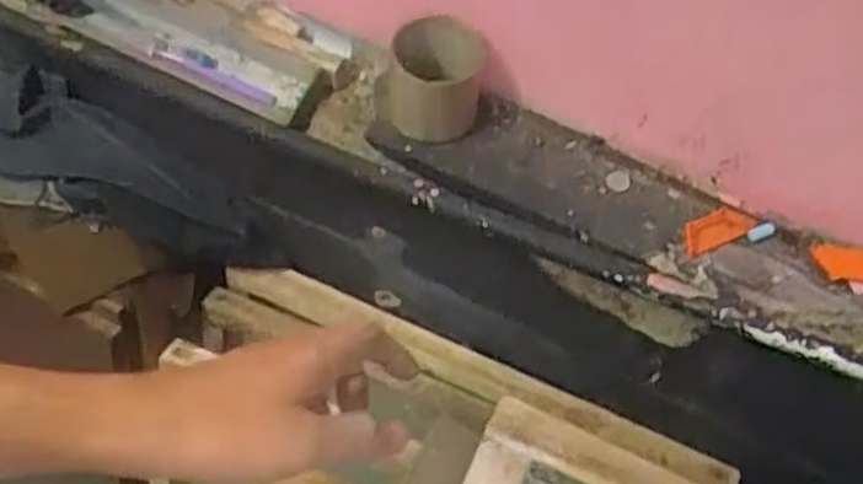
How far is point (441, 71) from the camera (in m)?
0.818
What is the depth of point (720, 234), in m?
0.820
